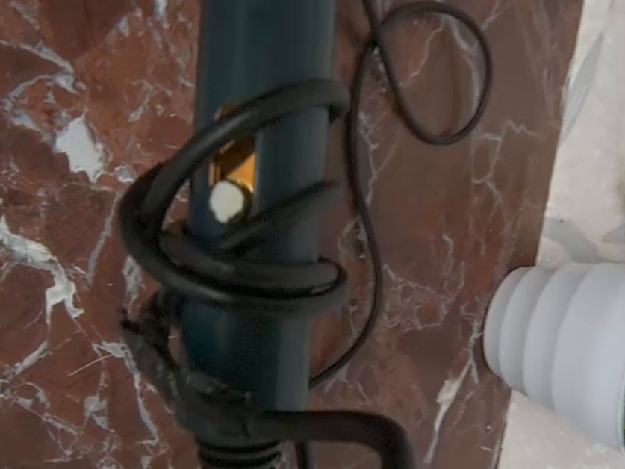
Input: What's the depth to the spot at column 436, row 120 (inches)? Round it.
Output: It's roughly 13 in from the lens.
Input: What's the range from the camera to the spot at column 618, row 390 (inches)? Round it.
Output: Somewhere near 11 in.
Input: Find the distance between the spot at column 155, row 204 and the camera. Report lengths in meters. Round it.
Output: Close to 0.11 m.
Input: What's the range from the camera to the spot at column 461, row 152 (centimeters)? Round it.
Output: Maybe 34 cm.
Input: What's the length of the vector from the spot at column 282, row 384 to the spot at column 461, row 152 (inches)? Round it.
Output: Close to 11 in.
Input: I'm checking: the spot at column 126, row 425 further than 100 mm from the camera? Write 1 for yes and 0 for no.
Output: 1
